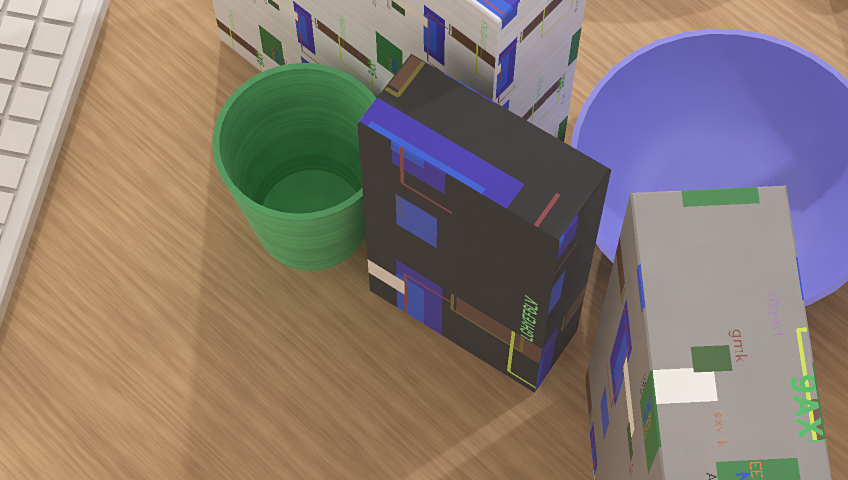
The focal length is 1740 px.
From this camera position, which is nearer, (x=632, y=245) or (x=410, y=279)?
(x=632, y=245)

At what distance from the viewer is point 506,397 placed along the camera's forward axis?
0.81m

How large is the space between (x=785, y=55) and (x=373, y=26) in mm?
221

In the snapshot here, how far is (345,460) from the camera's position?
796 mm

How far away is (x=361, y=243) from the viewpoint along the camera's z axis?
842 millimetres

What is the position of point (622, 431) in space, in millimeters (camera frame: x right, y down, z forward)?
(78, 75, 684)

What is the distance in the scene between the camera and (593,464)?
0.79 meters

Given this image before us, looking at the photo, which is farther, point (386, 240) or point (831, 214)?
point (831, 214)

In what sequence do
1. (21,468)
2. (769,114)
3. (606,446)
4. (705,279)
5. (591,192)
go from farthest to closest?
1. (769,114)
2. (21,468)
3. (606,446)
4. (591,192)
5. (705,279)

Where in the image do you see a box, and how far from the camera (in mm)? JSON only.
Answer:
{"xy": [477, 220], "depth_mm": 685}

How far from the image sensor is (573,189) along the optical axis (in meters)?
0.67

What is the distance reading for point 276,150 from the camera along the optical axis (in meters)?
0.83

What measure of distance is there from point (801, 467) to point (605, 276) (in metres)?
0.26

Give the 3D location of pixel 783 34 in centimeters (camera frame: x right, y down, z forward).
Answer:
(18.4, -10.5, 89.0)

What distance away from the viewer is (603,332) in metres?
0.73

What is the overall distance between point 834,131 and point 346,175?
23.7 cm

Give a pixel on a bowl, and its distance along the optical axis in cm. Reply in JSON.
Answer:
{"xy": [728, 135], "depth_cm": 86.1}

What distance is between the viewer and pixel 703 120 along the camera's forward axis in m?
0.86

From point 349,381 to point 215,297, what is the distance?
0.254 feet
